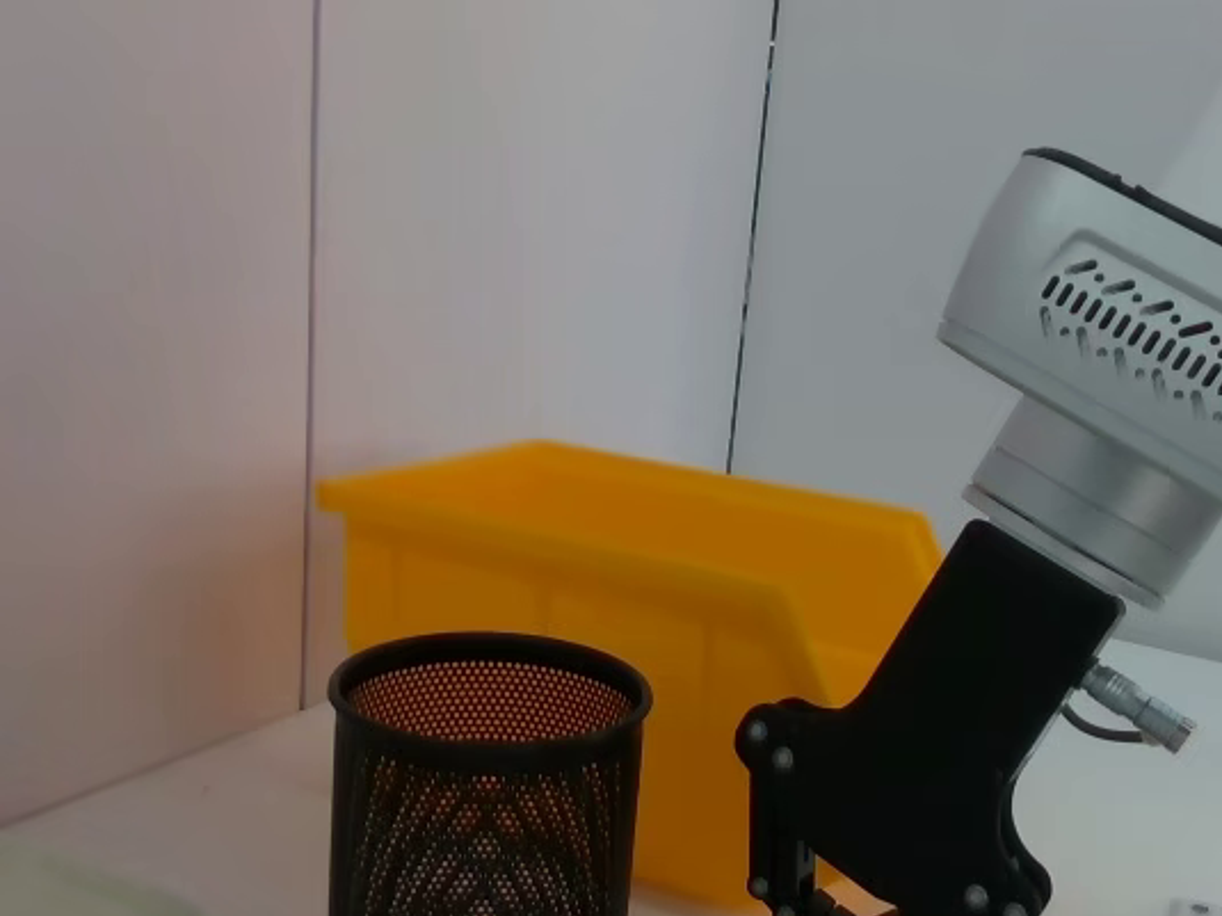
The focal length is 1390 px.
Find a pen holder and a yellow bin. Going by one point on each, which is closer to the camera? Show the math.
Pen holder: pixel (485, 748), depth ≈ 31.9 cm
Yellow bin: pixel (743, 592), depth ≈ 41.6 cm
Comparison: 31.9 < 41.6
Answer: pen holder
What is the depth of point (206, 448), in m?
0.517
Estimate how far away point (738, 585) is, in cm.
41.6
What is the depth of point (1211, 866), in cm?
52.9
